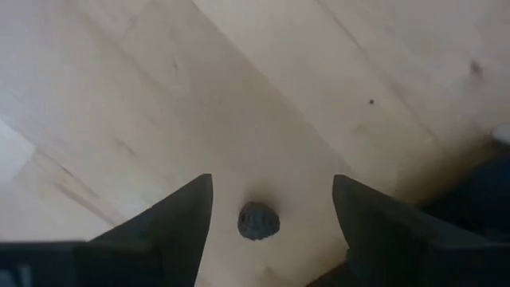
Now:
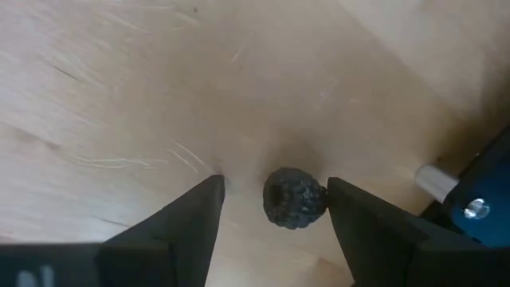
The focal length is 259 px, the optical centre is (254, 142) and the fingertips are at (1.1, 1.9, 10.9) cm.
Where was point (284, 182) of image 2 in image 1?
[250, 209]
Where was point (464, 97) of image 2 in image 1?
[379, 183]
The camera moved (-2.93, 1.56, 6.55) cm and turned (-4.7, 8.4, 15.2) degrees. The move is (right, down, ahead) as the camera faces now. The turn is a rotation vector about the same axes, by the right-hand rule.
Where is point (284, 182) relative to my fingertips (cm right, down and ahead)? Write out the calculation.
In image 1: (250, 209)
Lens distortion: small
Without the rotation = (250, 209) rotated by (4.7, -8.4, -15.2) degrees = (227, 191)
Shift in x = 227 - 284 = -57 px
Pixels from centre = 227 - 254 = -27 px
Depth = (focal length * move right - pixels from centre * move ahead) / shift = (259 * (-2.93) - (-27) * 6.55) / (-57) = (-758.87 - (-176.85)) / (-57) = -582.02 / (-57) = 10.2 cm
Right of the camera = (x - centre x) * depth / focal length = (284 - 254) * 10.2 / 259 = 1.2 cm
Down from the camera = (y - centre y) * depth / focal length = (182 - 142) * 10.2 / 259 = 1.6 cm
Offset = (right, down, depth) - fingertips = (1.2, 1.6, 10.2) - (1.1, 1.9, 10.9) = (0.1, -0.3, -0.7) cm
Would closing now pinch that exact spot? yes
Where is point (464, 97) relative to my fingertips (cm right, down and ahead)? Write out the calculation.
In image 1: (379, 183)
Lens distortion: small
Without the rotation = (379, 183) rotated by (4.7, -8.4, -15.2) degrees = (338, 133)
Shift in x = 338 - 464 = -126 px
Pixels from centre = 338 - 254 = 84 px
Depth = (focal length * move right - pixels from centre * move ahead) / shift = (259 * (-2.93) - 84 * 6.55) / (-126) = (-758.87 - 550.2) / (-126) = -1309.07 / (-126) = 10.4 cm
Right of the camera = (x - centre x) * depth / focal length = (464 - 254) * 10.4 / 259 = 8.4 cm
Down from the camera = (y - centre y) * depth / focal length = (97 - 142) * 10.4 / 259 = -1.8 cm
Offset = (right, down, depth) - fingertips = (8.4, -1.8, 10.4) - (1.1, 1.9, 10.9) = (7.3, -3.7, -0.5) cm
Would closing now pinch that exact spot? no
